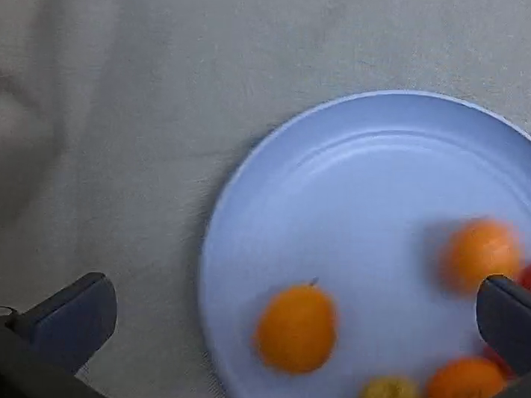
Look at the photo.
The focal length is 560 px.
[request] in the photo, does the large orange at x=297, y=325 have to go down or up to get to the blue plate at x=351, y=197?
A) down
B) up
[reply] B)
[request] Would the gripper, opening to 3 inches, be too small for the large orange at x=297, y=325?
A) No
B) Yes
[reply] A)
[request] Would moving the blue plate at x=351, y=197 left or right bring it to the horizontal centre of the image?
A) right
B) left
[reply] B)
